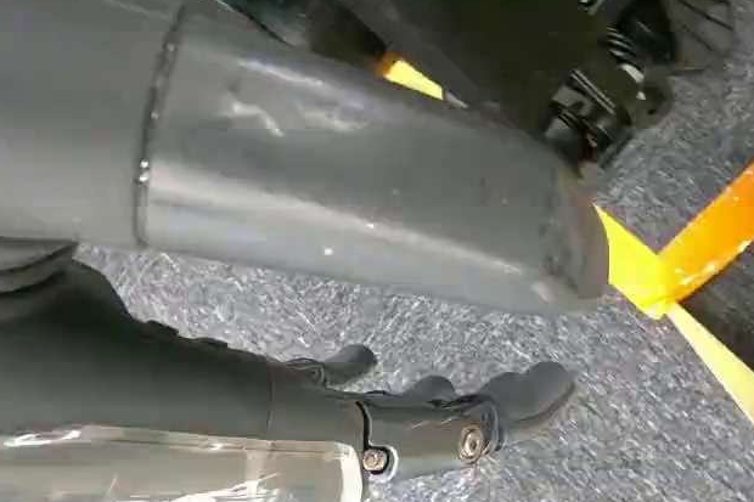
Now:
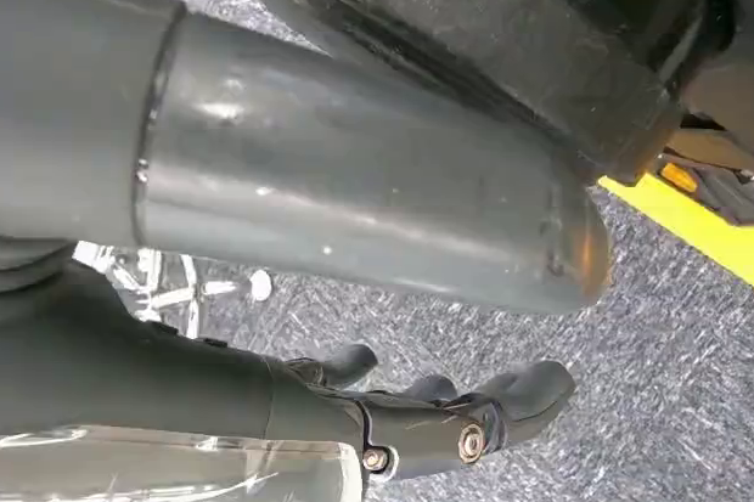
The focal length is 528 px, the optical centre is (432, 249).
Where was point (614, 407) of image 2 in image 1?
[451, 340]
